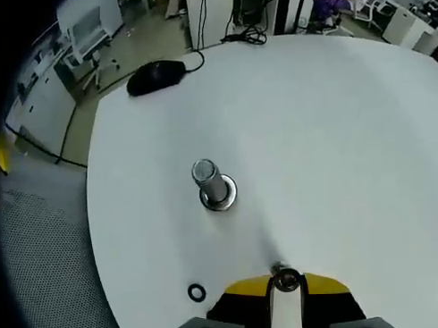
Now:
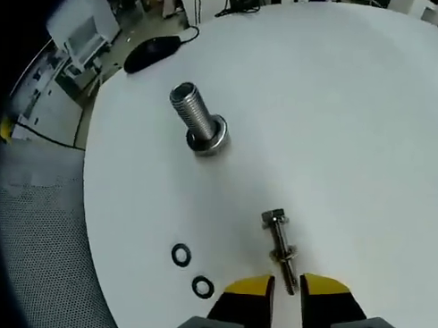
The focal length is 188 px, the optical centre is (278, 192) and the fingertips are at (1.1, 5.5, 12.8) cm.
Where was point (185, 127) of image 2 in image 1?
[198, 189]
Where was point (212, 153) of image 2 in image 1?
[221, 210]
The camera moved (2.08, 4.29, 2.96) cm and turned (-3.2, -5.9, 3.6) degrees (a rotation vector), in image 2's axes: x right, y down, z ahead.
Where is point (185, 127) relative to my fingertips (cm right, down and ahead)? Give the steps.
Match in image 1: (198, 189)
Lens distortion: too large to triangulate
Estimated depth ≈ 16.3 cm
Right of the camera ≈ -9.3 cm
Down from the camera ≈ -6.5 cm
From the fingertips = (right, down, depth) − fingertips = (-9.3, -6.5, 16.3) − (1.1, 5.5, 12.8) = (-10.4, -12.0, 3.5) cm
Is that point where the fingertips would close? no
